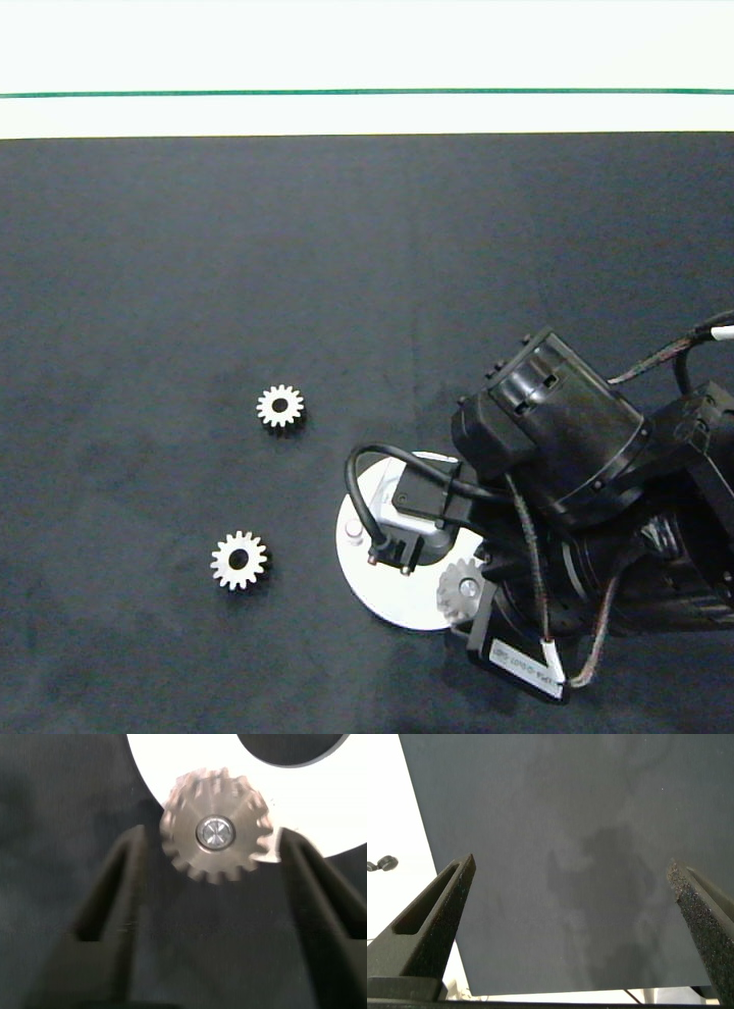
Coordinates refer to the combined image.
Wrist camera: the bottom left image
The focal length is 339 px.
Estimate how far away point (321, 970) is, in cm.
8.4
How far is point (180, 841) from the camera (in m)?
0.123
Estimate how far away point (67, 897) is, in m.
0.189
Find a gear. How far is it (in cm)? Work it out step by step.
Pixel: (217, 837)
Edge pixels: (194, 878), (238, 776)
Apparent size = √((238 − 194)² + (878 − 776)²) = 111 px
Physical size ≈ 4.0 cm
Distance from the camera = focal length × physical size ÷ apparent size = 339 × 4.0 ÷ 111 = 12.2 cm
